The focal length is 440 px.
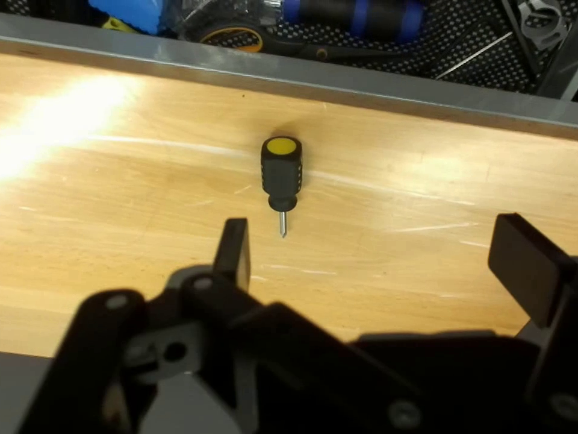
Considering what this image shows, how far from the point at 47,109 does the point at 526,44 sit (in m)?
0.419

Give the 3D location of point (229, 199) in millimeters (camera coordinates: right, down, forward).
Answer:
(-50, -15, 379)

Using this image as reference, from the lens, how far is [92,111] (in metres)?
0.338

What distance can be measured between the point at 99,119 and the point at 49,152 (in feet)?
0.197

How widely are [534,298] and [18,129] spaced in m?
0.375

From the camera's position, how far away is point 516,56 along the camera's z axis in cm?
42.0

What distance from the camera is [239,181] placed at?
366mm

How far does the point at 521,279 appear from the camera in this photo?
13.9 centimetres

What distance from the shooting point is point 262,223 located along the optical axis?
0.394 metres

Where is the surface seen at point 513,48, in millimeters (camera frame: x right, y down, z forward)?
(215, -162, 416)

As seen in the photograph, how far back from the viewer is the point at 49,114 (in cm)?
34.4

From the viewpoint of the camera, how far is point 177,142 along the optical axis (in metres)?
0.347

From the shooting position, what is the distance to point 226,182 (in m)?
0.368

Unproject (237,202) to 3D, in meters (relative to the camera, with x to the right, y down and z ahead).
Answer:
(-0.044, -0.012, 0.380)

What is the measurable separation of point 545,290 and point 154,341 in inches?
4.23

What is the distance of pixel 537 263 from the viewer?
0.129 metres
